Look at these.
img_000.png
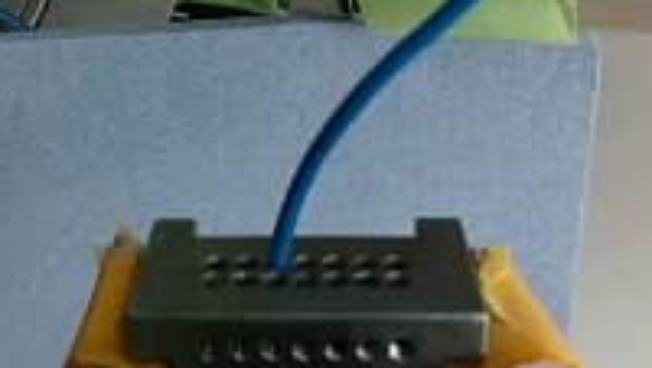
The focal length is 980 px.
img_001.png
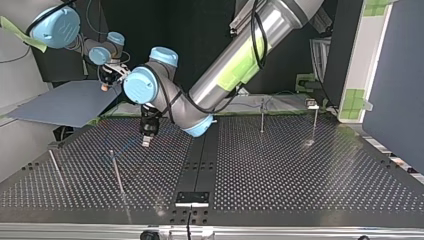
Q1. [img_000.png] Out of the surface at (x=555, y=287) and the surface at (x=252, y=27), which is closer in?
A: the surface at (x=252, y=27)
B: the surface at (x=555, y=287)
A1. A

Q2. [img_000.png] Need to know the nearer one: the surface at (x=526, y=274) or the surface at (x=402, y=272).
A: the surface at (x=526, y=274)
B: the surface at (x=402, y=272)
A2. B

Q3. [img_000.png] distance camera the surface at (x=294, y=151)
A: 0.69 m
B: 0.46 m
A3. B

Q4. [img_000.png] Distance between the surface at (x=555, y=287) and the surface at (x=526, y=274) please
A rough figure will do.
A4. 0.02 m

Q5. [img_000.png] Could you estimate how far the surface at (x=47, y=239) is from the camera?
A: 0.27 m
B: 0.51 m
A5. B

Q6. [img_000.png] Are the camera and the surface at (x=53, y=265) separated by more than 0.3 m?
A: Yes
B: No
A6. A

